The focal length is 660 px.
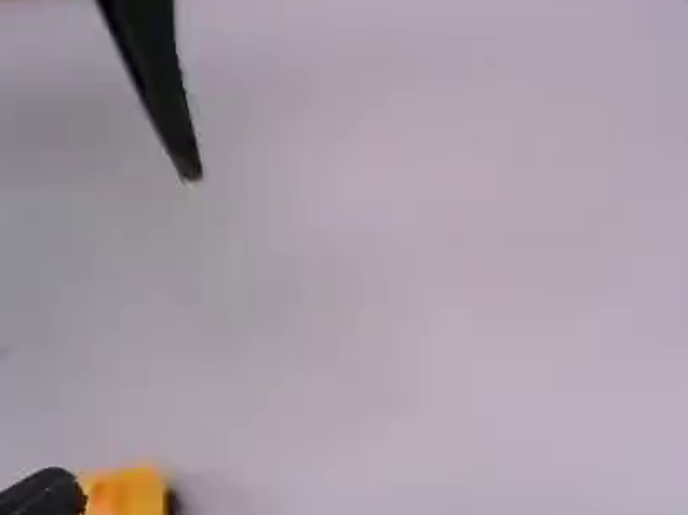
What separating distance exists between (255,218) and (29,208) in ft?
0.336

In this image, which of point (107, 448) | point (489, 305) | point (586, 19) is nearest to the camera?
point (107, 448)

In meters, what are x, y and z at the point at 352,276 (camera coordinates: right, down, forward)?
(0.004, 0.009, 0.300)

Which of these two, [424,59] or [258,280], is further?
[424,59]

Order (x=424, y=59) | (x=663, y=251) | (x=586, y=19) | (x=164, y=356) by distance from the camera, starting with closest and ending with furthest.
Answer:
(x=164, y=356) < (x=663, y=251) < (x=424, y=59) < (x=586, y=19)

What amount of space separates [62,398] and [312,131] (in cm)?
17.4

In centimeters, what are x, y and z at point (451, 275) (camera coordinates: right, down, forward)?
(5.0, 0.8, 30.3)

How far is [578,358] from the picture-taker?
0.284 m

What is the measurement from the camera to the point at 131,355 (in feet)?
0.899

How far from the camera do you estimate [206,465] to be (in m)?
0.252

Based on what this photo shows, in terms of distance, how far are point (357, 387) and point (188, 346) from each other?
72 mm

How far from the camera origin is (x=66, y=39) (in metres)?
0.370

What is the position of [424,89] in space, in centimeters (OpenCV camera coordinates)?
(4.5, -9.5, 36.8)

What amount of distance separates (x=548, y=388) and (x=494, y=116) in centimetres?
16.0

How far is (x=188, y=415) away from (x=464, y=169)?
181mm

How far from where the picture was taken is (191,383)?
26.9cm

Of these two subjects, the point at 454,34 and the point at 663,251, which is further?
the point at 454,34

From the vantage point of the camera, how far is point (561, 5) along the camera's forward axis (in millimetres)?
418

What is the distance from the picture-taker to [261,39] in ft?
1.251

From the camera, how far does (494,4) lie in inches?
16.31

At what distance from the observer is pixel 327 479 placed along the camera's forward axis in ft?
0.823

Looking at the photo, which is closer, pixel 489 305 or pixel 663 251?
pixel 489 305

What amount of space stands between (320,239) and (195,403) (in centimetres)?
9.4
